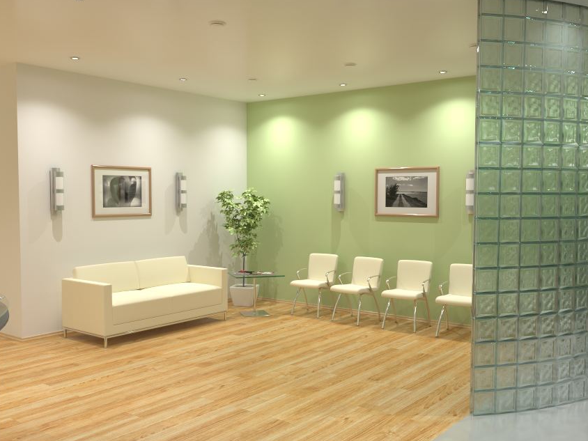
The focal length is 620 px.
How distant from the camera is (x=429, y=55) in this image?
6.98 m

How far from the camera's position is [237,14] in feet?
17.7

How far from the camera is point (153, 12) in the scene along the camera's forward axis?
533 cm

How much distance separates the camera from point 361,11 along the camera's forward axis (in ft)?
17.4

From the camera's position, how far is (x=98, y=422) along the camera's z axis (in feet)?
15.8

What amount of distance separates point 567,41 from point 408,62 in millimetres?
2424

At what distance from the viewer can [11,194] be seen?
746cm

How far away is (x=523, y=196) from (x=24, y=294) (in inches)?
227

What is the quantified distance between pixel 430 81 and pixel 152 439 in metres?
6.08

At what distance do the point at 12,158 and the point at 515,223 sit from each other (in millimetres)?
5762

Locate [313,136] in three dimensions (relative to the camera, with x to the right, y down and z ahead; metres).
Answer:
(0.30, -1.32, 9.73)

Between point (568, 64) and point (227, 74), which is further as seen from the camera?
point (227, 74)

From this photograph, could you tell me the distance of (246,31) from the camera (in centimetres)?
593

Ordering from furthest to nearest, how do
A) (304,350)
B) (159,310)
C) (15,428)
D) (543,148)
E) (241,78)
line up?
(241,78), (159,310), (304,350), (543,148), (15,428)

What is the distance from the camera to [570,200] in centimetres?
523

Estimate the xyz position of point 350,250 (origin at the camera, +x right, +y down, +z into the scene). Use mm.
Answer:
(861, 455, 9380)

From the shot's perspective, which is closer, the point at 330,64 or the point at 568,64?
the point at 568,64

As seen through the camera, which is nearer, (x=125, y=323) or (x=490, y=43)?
(x=490, y=43)

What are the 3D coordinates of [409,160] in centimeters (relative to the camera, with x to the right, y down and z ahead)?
(162, -84, 875)

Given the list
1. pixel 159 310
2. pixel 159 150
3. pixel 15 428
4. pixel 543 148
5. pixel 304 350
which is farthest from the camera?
pixel 159 150

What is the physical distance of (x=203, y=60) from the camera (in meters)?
7.21

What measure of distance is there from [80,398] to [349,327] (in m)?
3.93

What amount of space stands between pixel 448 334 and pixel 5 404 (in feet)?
17.2
